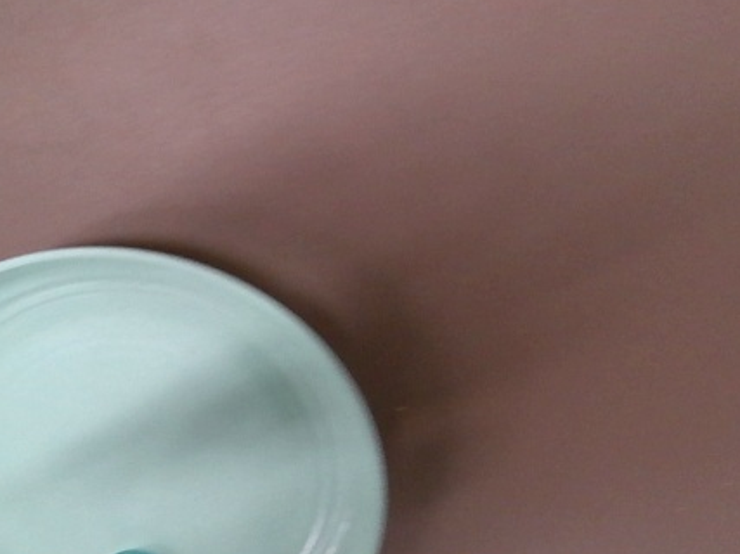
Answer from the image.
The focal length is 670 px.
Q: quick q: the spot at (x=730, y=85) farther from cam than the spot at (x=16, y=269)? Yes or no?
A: yes
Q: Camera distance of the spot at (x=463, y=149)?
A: approx. 0.25 m
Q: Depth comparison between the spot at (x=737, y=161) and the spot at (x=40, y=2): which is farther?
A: the spot at (x=737, y=161)
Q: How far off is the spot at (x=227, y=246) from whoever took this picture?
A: approx. 0.24 m
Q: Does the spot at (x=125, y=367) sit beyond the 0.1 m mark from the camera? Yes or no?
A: yes
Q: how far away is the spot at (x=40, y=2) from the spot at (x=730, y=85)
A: approx. 0.24 m
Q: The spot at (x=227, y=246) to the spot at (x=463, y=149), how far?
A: approx. 0.09 m
